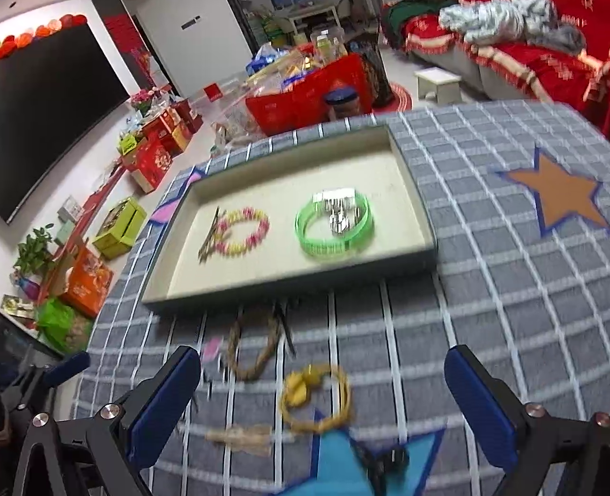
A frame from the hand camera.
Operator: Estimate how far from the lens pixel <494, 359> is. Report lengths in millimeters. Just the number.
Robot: 153
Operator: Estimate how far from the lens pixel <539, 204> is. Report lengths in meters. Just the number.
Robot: 0.214
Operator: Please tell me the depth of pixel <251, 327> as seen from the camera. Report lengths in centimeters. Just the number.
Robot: 24.1
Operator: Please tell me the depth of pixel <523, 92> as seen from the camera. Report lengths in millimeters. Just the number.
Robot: 755
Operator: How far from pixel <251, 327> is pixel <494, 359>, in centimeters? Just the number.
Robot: 19.4
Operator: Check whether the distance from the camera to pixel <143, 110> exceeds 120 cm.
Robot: Yes.
